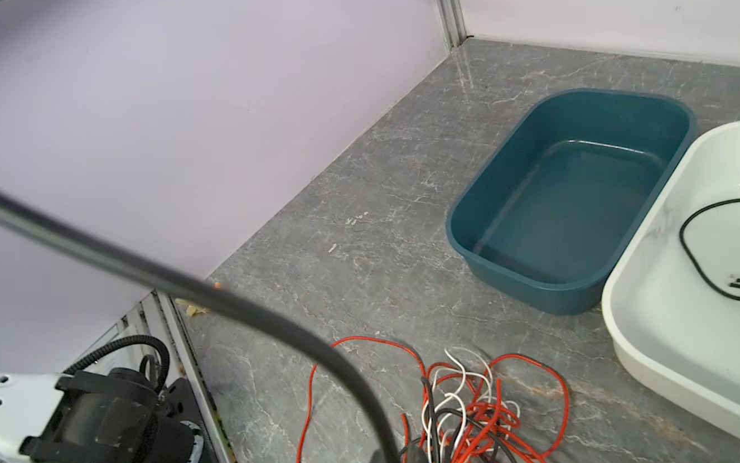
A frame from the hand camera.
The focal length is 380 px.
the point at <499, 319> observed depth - 36.6 cm
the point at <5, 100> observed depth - 48.6 cm
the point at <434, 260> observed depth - 44.8 cm
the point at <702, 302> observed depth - 29.3 cm
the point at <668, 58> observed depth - 48.7 cm
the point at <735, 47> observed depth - 45.1 cm
